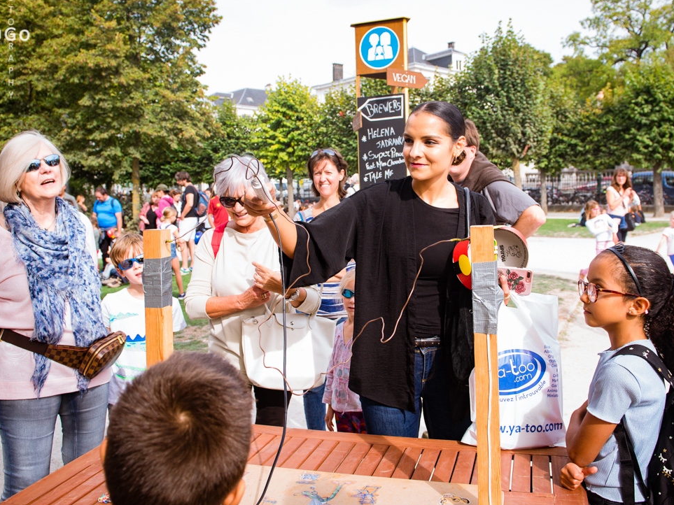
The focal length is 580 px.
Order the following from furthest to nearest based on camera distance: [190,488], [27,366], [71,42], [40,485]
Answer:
[71,42]
[27,366]
[40,485]
[190,488]

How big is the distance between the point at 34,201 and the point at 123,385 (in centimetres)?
137

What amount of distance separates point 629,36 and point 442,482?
134 ft

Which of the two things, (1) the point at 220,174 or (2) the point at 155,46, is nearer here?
(1) the point at 220,174

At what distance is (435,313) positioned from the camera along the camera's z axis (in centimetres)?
202

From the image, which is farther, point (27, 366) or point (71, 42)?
point (71, 42)

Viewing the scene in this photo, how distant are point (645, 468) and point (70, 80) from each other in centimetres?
2455

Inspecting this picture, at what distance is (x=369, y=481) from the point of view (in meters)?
1.80

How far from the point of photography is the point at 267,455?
204cm

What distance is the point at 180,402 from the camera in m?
1.19

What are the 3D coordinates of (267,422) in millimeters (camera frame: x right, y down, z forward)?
(-337, 827, 2833)

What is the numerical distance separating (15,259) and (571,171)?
3340 centimetres

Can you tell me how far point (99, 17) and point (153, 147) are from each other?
213 inches

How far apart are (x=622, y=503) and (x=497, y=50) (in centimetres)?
2352

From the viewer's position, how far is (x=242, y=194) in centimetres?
214

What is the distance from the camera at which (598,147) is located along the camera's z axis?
26.0m

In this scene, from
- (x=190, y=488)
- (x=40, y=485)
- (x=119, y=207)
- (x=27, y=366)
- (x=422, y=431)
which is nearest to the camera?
(x=190, y=488)

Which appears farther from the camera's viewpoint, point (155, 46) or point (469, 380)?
point (155, 46)

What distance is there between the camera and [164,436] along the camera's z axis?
3.83 feet

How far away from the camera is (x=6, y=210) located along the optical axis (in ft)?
7.68

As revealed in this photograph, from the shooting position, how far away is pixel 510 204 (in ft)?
9.27

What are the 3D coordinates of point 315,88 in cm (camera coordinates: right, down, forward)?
(-282, -2181, 7663)

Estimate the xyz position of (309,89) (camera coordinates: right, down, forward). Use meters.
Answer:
(-1.66, -9.88, 34.87)
